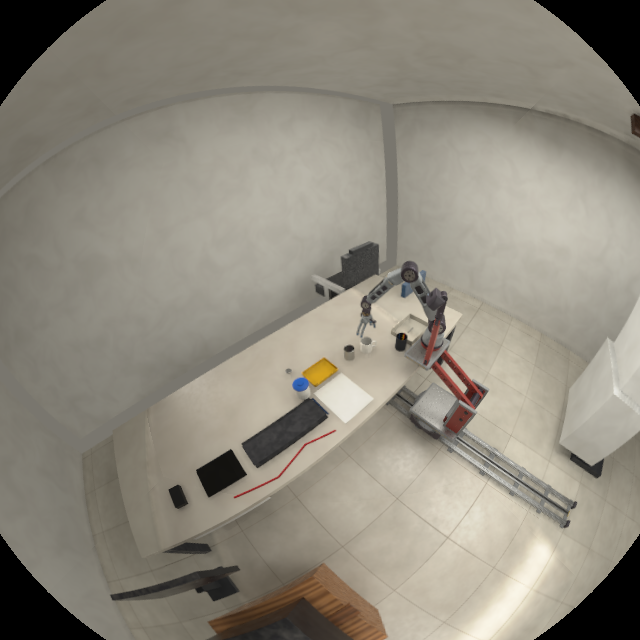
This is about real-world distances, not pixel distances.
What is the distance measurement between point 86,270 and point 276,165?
2.499 metres

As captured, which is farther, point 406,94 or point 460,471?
point 406,94

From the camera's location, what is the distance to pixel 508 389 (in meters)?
1.985

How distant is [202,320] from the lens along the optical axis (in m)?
2.706

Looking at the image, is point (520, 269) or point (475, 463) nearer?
point (475, 463)

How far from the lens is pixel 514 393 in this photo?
1.922 metres

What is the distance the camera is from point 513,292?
8.858 ft

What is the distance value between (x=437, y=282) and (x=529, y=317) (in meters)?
1.806

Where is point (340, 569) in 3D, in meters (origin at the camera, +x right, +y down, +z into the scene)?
(0.156, 1.894, 1.018)

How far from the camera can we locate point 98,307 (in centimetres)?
171.2

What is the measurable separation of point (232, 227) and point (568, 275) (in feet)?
14.737

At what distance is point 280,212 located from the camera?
274.7 centimetres

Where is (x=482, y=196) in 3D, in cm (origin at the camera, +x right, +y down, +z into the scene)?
(233.2, -177.2, 242.3)

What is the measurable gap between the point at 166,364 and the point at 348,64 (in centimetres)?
396.5

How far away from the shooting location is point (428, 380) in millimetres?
2331

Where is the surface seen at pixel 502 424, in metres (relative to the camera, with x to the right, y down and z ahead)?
(1.887, 1.081, 1.703)

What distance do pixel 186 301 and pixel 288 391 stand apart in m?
1.791

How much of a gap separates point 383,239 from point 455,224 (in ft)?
5.172

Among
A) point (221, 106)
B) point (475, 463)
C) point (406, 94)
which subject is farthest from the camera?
point (406, 94)

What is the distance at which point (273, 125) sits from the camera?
6.772 feet

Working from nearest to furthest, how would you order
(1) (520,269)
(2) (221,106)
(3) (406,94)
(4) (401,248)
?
(2) (221,106), (3) (406,94), (1) (520,269), (4) (401,248)

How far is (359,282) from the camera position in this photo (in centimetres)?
261.2

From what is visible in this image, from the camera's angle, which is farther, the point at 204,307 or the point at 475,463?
the point at 204,307
